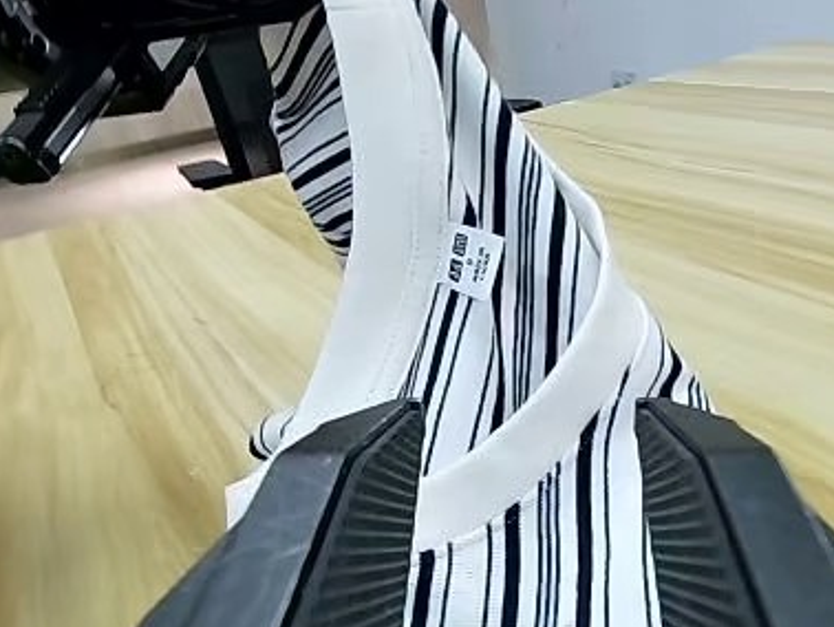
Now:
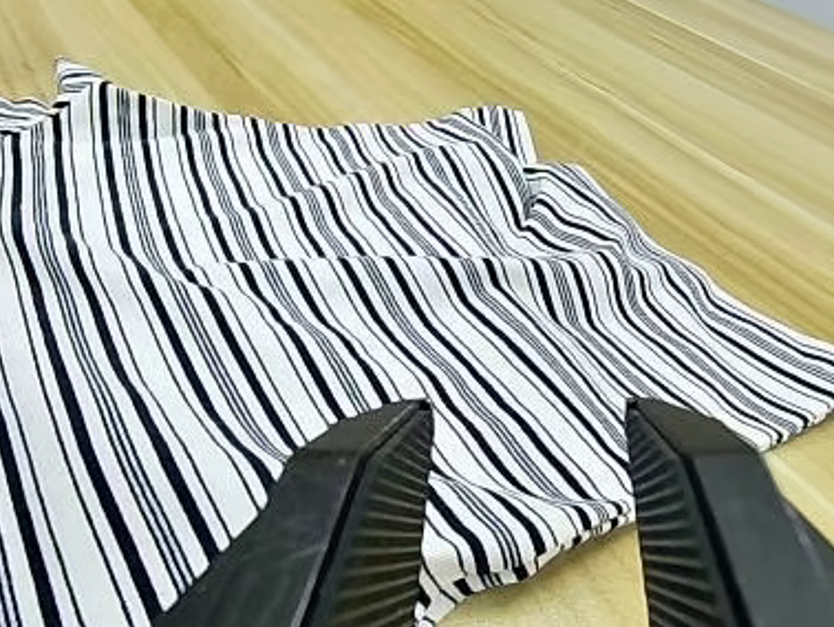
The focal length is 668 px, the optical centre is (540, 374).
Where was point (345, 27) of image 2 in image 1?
hidden
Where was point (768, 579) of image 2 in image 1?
on the gripper
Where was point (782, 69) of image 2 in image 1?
out of view
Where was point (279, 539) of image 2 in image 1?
on the gripper
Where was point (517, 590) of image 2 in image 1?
out of view
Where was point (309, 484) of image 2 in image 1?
on the gripper
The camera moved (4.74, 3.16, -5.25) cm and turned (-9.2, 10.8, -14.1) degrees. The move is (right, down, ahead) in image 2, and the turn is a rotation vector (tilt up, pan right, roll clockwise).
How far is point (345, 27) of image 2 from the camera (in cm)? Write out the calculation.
In image 1: hidden, so can't triangulate
Estimated depth: about 52.6 cm
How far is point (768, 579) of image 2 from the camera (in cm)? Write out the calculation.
In image 1: it moves with the camera, so can't triangulate
Estimated depth: about 6.2 cm
